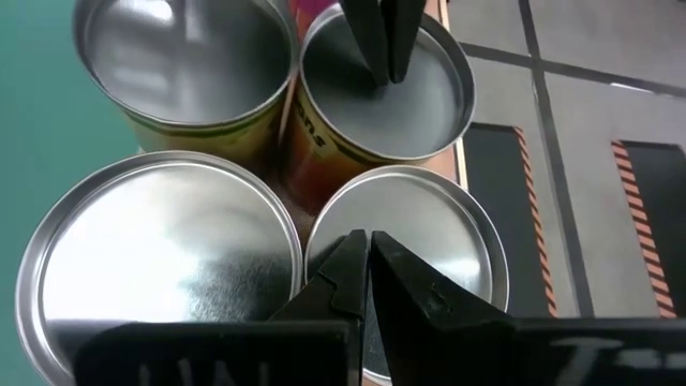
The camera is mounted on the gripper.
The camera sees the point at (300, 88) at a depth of 4.6 inches.
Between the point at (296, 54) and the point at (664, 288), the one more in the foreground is the point at (296, 54).
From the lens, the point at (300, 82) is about 4.5 inches away.
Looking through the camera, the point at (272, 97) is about 4.5 inches away.
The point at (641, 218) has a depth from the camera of 62.6 inches.
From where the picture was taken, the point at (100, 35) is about 4.2 inches away.
